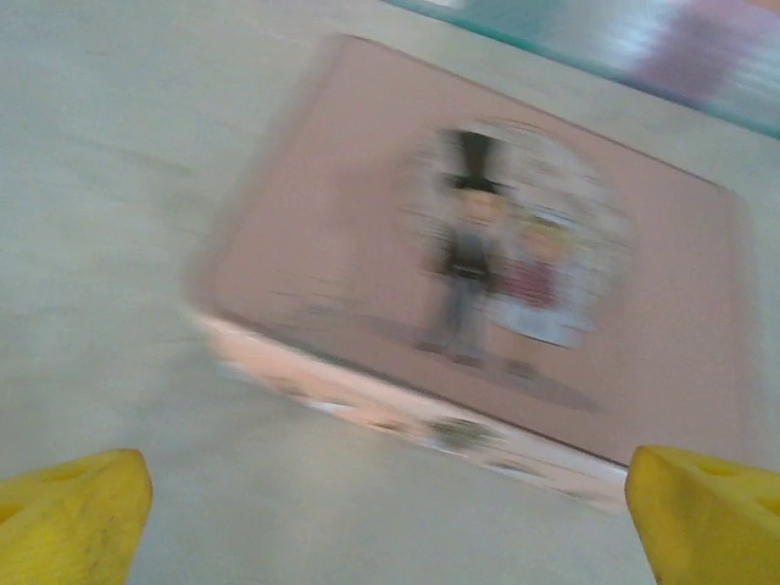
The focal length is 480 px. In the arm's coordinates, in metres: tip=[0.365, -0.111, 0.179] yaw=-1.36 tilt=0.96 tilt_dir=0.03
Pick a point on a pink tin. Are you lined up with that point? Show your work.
Pink tin: pixel (488, 280)
Where the gripper would land if it went straight down: (304, 516)
Gap right in the picture ≈ 0.065 m
Gap up in the picture ≈ 0.089 m
Picture right, in the arm's axes = (cos(yaw), sin(yaw)) = (cos(-1.36), sin(-1.36)) = (0.209, -0.978)
Picture up, in the arm's axes = (-sin(yaw), cos(yaw)) = (0.978, 0.209)
Move = gap right × picture right + gap up × picture up = 0.065 × (0.209, -0.978) + 0.089 × (0.978, 0.209) = (0.101, -0.045) m
Goal = tip + move = (0.365, -0.111) + (0.101, -0.045) = (0.466, -0.156) m
Length of the move = √(0.101² + (-0.045)²) = 0.111 m
Lined up (within 0.02 m)? 0.111 ≥ 0.02, so no
